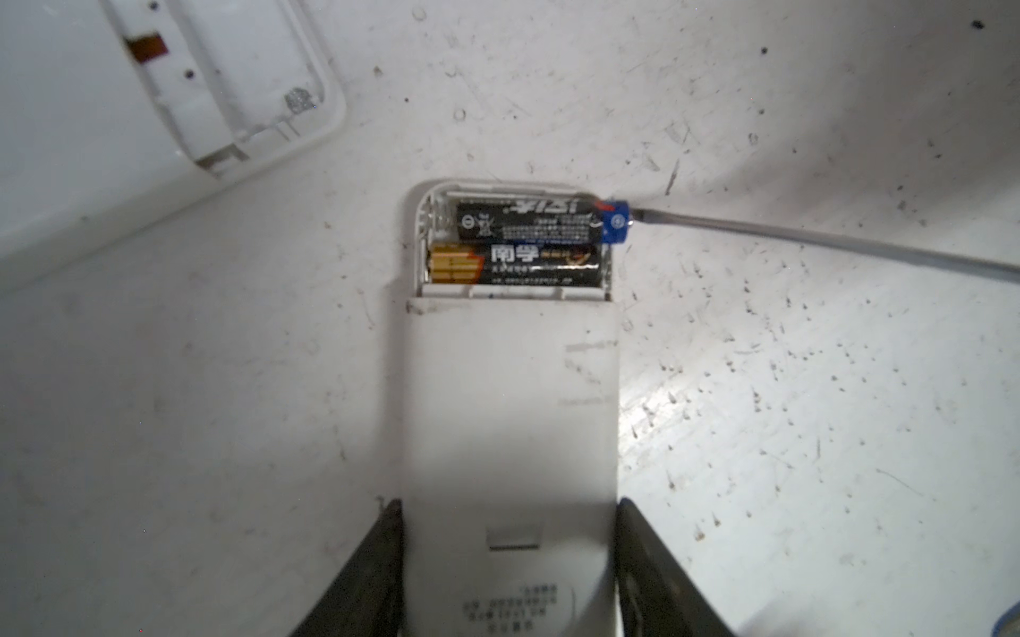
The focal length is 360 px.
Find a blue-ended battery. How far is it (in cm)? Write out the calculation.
Pixel: (515, 220)
Edge pixels: (454, 219), (629, 222)
Size in pixels = √((629 − 454)² + (222 − 219)²) = 175 px
Physical size ≈ 4.5 cm
Distance = focal length × physical size ÷ size in pixels = 360 × 4.5 ÷ 175 = 9.3 cm
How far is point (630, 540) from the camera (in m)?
0.080
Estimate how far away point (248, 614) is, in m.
0.092
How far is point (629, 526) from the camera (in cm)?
8.2
